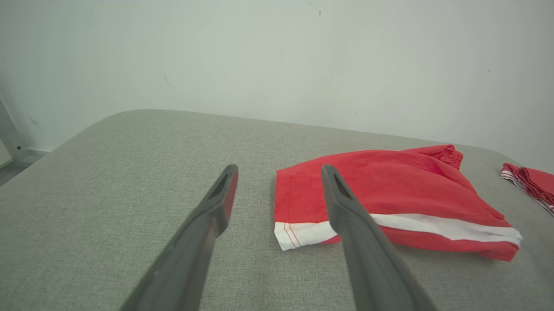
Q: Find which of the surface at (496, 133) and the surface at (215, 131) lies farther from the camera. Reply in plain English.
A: Out of the surface at (496, 133) and the surface at (215, 131), the one further from the camera is the surface at (496, 133).
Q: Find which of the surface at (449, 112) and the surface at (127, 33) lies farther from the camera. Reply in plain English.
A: Out of the surface at (449, 112) and the surface at (127, 33), the one further from the camera is the surface at (449, 112).
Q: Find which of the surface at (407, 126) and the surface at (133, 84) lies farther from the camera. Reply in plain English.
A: Out of the surface at (407, 126) and the surface at (133, 84), the one further from the camera is the surface at (407, 126).
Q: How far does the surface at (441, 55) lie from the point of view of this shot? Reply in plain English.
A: Relative to the camera, the surface at (441, 55) sits at a depth of 22.9 in.
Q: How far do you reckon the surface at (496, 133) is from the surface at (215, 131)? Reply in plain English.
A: The straight-line distance between the surface at (496, 133) and the surface at (215, 131) is 37.7 in.
